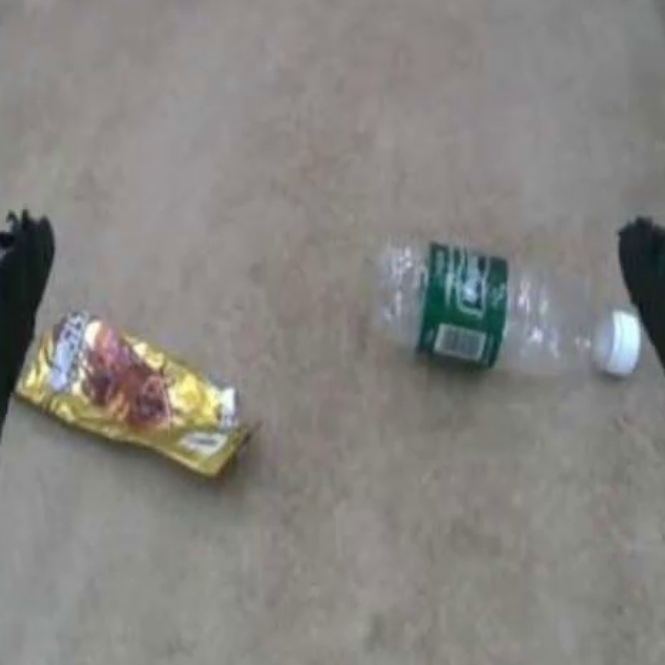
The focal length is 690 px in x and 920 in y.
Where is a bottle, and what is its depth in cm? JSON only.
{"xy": [452, 302], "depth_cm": 45.6}
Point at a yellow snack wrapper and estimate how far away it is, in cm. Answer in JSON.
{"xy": [96, 376], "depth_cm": 52.7}
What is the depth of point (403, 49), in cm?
73.7
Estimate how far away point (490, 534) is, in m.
0.42
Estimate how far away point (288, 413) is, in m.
0.49
